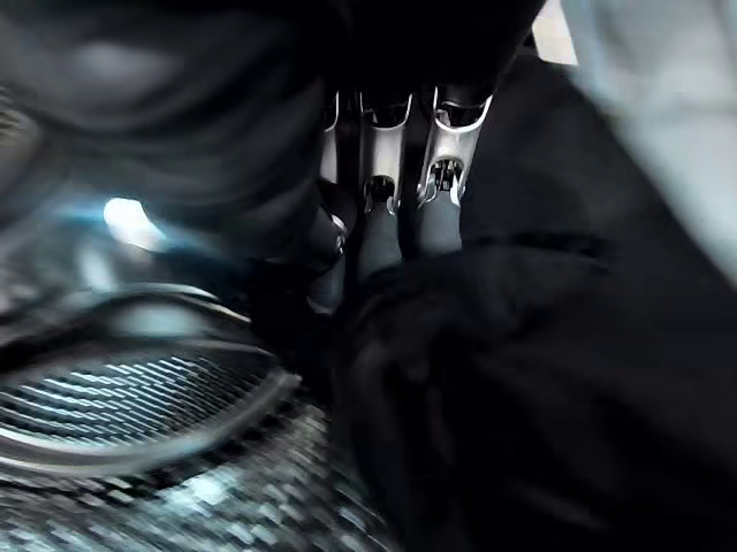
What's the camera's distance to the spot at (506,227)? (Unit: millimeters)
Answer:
111 millimeters or so.
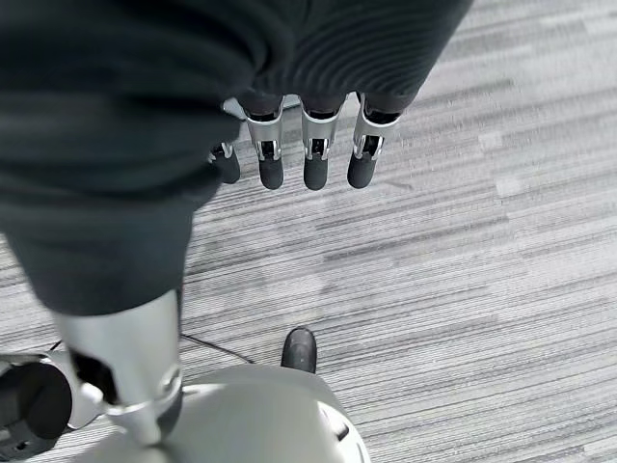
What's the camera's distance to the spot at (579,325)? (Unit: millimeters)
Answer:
568 millimeters or so.
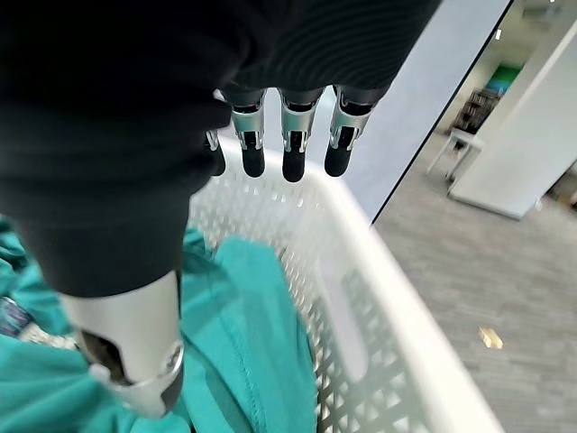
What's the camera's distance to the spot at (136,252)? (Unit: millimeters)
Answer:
55 millimeters or so.
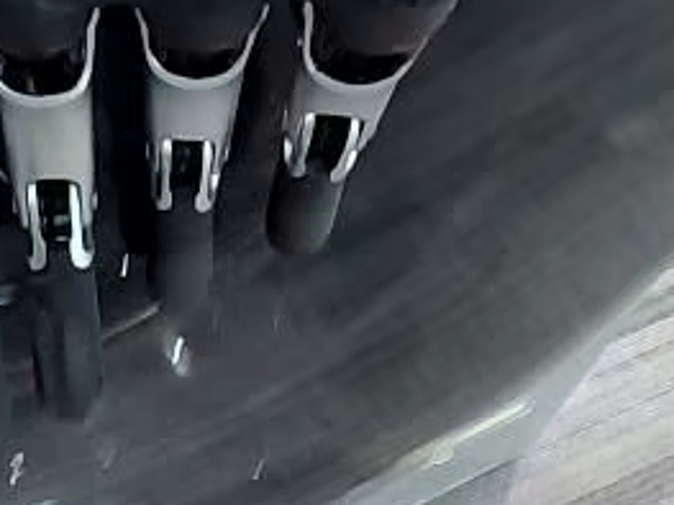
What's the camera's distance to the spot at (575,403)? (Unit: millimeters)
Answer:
662 millimeters or so.
